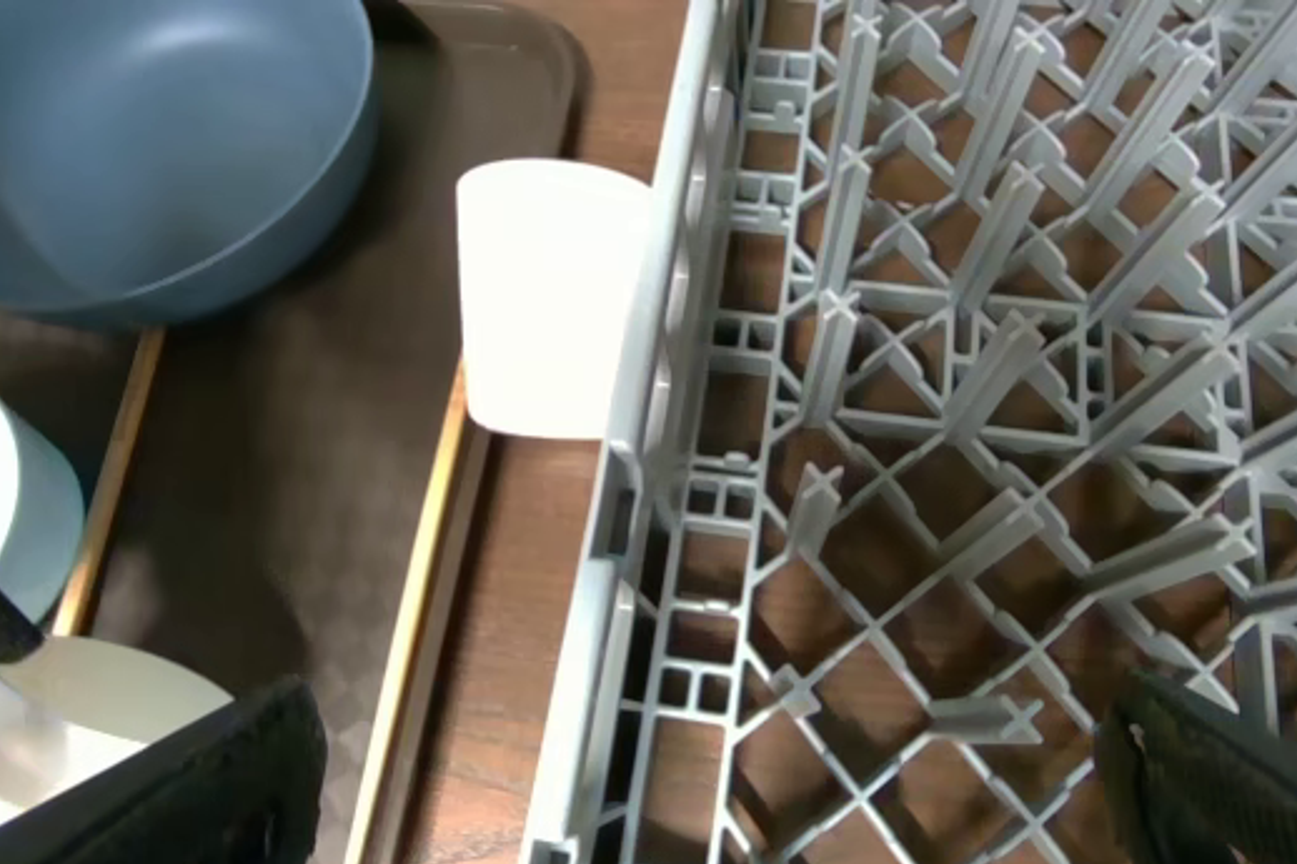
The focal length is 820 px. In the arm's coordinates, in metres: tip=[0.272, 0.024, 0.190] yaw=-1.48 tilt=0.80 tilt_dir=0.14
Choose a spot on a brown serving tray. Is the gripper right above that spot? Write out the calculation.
Brown serving tray: pixel (271, 549)
Spot straight below the gripper: (725, 758)
Offset right in the picture: about -0.173 m
Offset up in the picture: about 0.073 m
Picture right, in the arm's axes = (cos(yaw), sin(yaw)) = (cos(-1.48), sin(-1.48)) = (0.091, -0.996)
Picture up, in the arm's axes = (-sin(yaw), cos(yaw)) = (0.996, 0.091)
Move = offset right * picture right + offset up * picture up = -0.173 * (0.091, -0.996) + 0.073 * (0.996, 0.091) = (0.057, 0.179) m
Target = tip + move = (0.272, 0.024) + (0.057, 0.179) = (0.329, 0.203) m
Length of the move = sqrt(0.057^2 + 0.179^2) = 0.188 m
Lined up (within 0.02 m)? 0.188 >= 0.02, so no
